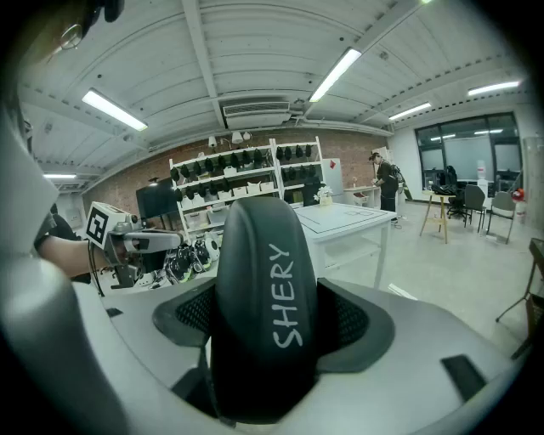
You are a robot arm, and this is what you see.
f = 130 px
Question: Which one's further back, the spot at x=189, y=211 or the table located at x=348, y=217?
Answer: the spot at x=189, y=211

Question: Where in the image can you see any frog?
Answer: I can't find the frog in this picture.

Question: Looking at this photo, what's the depth of the spot at x=297, y=149? Round it.
Answer: 8 feet

